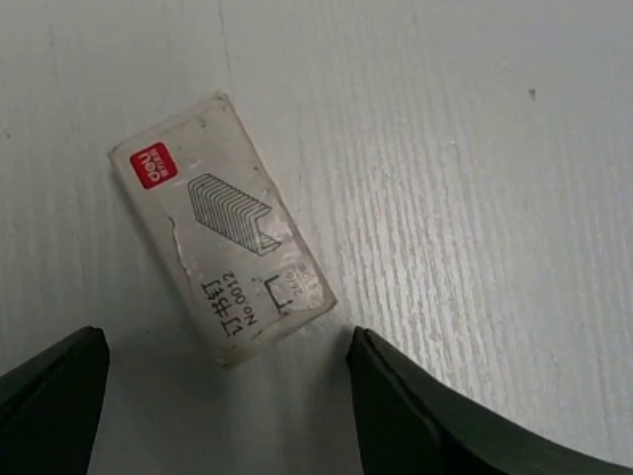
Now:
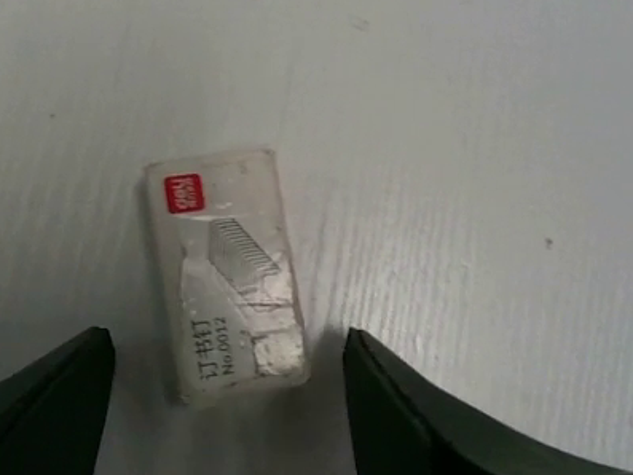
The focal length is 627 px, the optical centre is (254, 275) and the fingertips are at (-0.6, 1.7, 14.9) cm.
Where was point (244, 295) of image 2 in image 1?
[244, 244]
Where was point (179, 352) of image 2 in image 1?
[200, 321]
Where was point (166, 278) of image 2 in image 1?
[164, 253]
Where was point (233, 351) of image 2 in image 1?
[250, 300]
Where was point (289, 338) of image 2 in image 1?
[301, 271]
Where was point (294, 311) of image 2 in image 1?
[297, 243]
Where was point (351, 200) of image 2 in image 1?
[321, 117]
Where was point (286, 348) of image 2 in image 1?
[301, 281]
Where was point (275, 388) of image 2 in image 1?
[301, 324]
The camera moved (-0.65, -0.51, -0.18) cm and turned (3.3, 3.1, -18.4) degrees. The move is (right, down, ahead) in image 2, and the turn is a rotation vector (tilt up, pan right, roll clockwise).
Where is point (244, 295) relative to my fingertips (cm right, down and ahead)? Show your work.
In image 1: (244, 244)
Lens distortion: small
Without the rotation = (244, 244) rotated by (-3.3, -3.1, 18.4) degrees = (215, 273)
Parallax in x = 215 - 244 = -29 px
Pixels from centre = 215 - 254 = -39 px
Depth = (focal length · move right - pixels from centre · move ahead) / parallax = (627 · (-0.65) - (-39) · (-0.18)) / (-29) = (-407.55 - 7.02) / (-29) = -414.57 / (-29) = 14.3 cm
Right of the camera = (x - centre x) · depth / focal length = (244 - 254) · 14.3 / 627 = -0.2 cm
Down from the camera = (y - centre y) · depth / focal length = (295 - 275) · 14.3 / 627 = 0.5 cm
From the fingertips = (right, down, depth) - fingertips = (-0.2, 0.5, 14.3) - (-0.6, 1.7, 14.9) = (0.4, -1.2, -0.6) cm
Would the fingertips close on that exact spot? maybe
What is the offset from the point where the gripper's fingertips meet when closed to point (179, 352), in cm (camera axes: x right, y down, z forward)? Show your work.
In image 1: (200, 321)
Lens distortion: small
Without the rotation = (200, 321) rotated by (-3.3, -3.1, 18.4) degrees = (148, 332)
Parallax in x = 148 - 179 = -31 px
Pixels from centre = 148 - 254 = -106 px
Depth = (focal length · move right - pixels from centre · move ahead) / parallax = (627 · (-0.65) - (-106) · (-0.18)) / (-31) = (-407.55 - 19.08) / (-31) = -426.63 / (-31) = 13.8 cm
Right of the camera = (x - centre x) · depth / focal length = (179 - 254) · 13.8 / 627 = -1.7 cm
Down from the camera = (y - centre y) · depth / focal length = (352 - 275) · 13.8 / 627 = 1.7 cm
From the fingertips = (right, down, depth) - fingertips = (-1.7, 1.7, 13.8) - (-0.6, 1.7, 14.9) = (-1.1, 0.0, -1.1) cm
Would the fingertips close on that exact spot? yes
